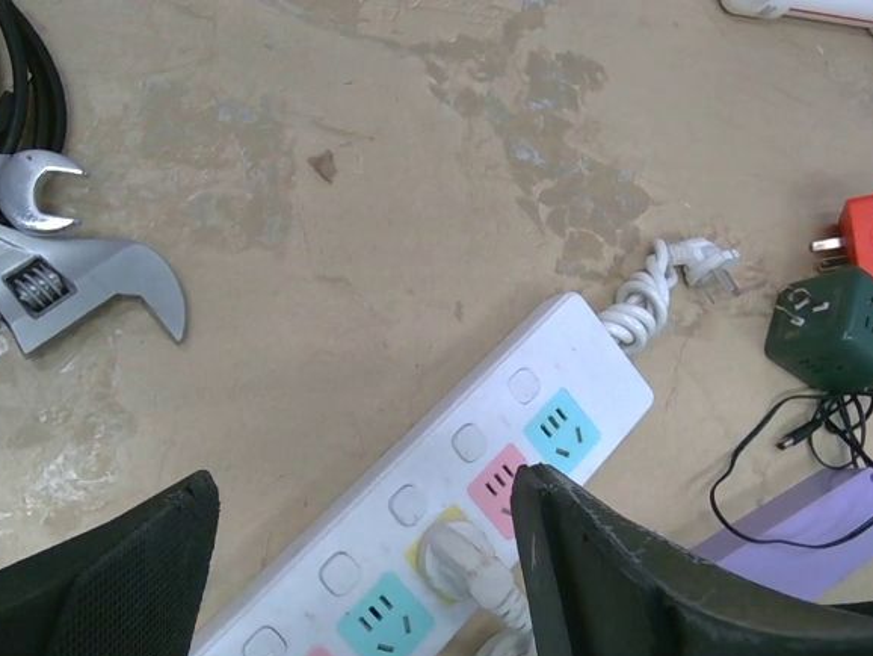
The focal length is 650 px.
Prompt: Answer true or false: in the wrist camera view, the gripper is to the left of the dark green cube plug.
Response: true

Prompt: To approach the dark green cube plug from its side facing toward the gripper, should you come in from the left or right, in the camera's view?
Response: left

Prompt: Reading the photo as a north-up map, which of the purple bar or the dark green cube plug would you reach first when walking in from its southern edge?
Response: the purple bar

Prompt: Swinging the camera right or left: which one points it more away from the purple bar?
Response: left

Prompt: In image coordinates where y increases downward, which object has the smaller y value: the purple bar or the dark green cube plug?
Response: the dark green cube plug

